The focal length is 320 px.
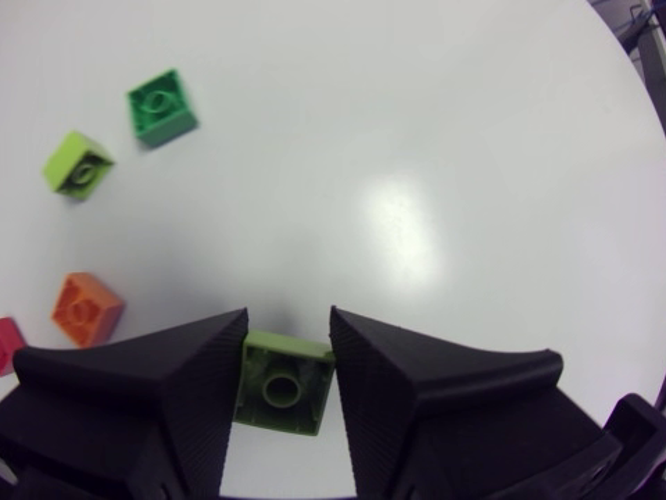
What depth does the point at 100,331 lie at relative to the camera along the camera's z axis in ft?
0.42

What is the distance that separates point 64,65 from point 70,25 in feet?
0.17

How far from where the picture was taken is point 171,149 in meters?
0.15

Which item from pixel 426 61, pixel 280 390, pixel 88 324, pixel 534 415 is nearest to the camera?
pixel 534 415

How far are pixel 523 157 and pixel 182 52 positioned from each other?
23.1 cm

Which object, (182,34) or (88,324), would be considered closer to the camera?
(88,324)

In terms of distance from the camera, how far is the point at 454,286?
0.17m

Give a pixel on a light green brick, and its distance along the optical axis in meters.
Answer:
(283, 386), 0.108 meters

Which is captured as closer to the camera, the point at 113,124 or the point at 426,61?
the point at 113,124

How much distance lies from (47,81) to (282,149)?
20.5 centimetres

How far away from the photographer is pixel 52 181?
114 millimetres

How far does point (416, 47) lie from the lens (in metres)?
0.17

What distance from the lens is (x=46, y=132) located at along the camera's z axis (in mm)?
141

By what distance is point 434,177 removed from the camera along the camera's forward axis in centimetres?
16.8

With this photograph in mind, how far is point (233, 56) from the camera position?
0.16 metres

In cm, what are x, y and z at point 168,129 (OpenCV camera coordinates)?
(-8.5, -6.3, 14.0)

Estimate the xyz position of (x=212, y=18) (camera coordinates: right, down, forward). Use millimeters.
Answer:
(-75, -153, 156)

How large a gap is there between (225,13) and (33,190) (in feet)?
0.59
